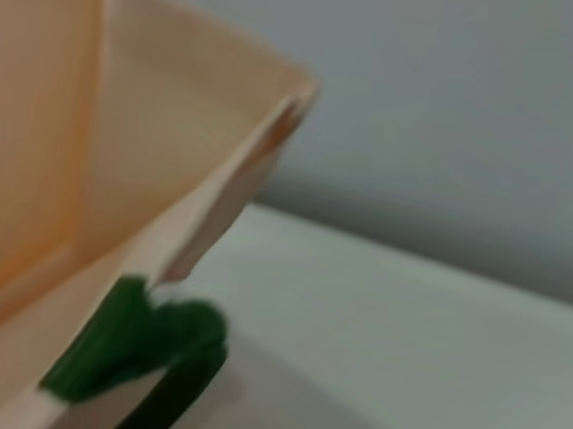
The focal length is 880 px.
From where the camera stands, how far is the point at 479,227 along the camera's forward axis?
491 millimetres

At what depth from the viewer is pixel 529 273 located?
0.48 meters

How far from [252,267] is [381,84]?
0.13 metres

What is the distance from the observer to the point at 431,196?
0.51 meters

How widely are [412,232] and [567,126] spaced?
0.450 ft

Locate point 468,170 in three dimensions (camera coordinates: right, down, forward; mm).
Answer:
(97, -23, 476)

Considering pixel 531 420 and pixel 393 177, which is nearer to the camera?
pixel 531 420

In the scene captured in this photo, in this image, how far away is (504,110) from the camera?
0.44 meters

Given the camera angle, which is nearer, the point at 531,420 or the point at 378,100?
the point at 531,420

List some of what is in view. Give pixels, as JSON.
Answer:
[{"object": "green handle", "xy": [132, 340]}]

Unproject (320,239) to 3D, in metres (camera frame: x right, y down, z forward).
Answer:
(0.020, 0.015, 0.533)

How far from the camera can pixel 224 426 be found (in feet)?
1.31

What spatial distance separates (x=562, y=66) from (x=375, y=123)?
0.13 m

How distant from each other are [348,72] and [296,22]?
4.0cm

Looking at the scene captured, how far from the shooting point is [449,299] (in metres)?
0.46

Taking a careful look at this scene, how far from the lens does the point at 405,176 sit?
1.684 feet

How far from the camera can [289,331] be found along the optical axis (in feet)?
1.50
